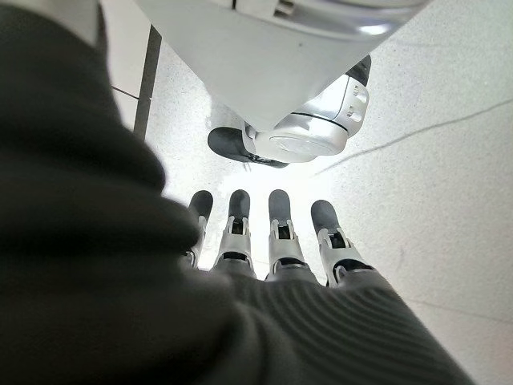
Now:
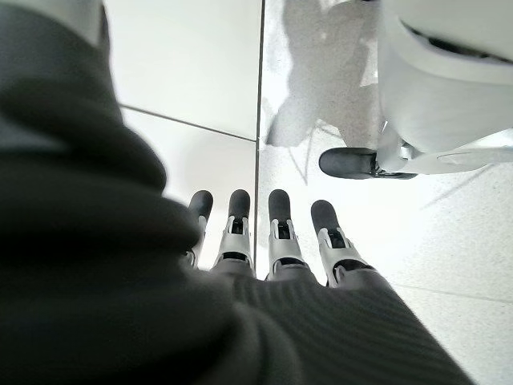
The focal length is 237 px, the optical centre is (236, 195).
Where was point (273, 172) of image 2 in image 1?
[160, 138]
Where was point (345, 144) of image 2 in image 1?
[232, 124]
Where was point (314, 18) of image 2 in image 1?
out of view
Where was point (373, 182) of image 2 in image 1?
[252, 166]
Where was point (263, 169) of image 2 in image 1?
[149, 133]
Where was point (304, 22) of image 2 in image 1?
out of view
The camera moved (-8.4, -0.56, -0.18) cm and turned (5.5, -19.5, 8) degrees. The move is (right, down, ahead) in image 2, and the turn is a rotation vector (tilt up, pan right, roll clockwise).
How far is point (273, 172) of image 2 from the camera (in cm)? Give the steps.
In image 1: (160, 138)
Lens distortion: small
With the camera's turn undone = (160, 138) rotated by (-5.5, 19.5, -8) degrees = (238, 169)
Parallax in x = 238 - 273 = -35 px
Pixels from centre = 238 - 236 = 2 px
Depth = (focal length * move right - pixels from centre * move ahead) / parallax = (237 * (-8.4) - 2 * (-0.18)) / (-35) = (-1990.8 - (-0.36)) / (-35) = -1990.44 / (-35) = 56.9 cm
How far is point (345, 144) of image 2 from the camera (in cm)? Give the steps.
In image 1: (232, 124)
Lens distortion: small
With the camera's turn undone = (232, 124) rotated by (-5.5, 19.5, -8) degrees = (306, 141)
Parallax in x = 306 - 345 = -39 px
Pixels from centre = 306 - 236 = 70 px
Depth = (focal length * move right - pixels from centre * move ahead) / parallax = (237 * (-8.4) - 70 * (-0.18)) / (-39) = (-1990.8 - (-12.6)) / (-39) = -1978.2 / (-39) = 50.7 cm
